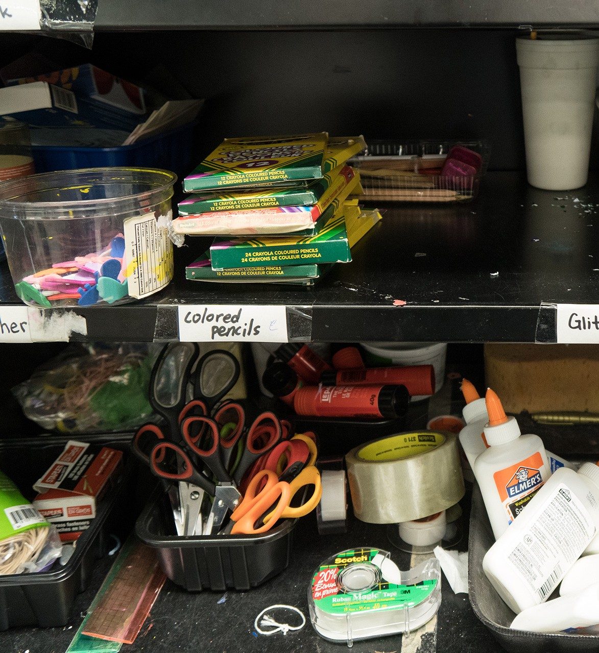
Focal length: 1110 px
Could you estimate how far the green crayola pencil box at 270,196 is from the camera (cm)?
76.1
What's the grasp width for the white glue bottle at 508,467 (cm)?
5.4
